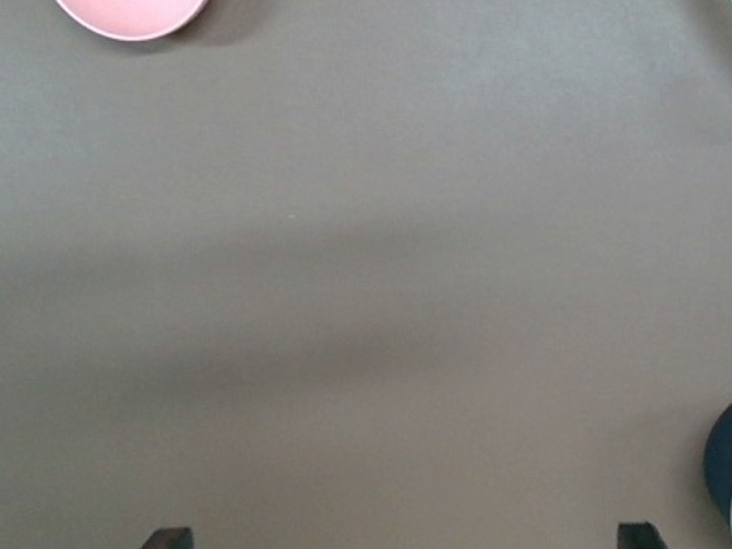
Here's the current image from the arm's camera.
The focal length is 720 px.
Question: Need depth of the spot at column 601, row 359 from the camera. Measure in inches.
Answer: 24.6 in

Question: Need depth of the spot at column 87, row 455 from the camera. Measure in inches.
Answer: 27.8 in

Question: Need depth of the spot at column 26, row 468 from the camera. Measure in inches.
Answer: 28.2 in

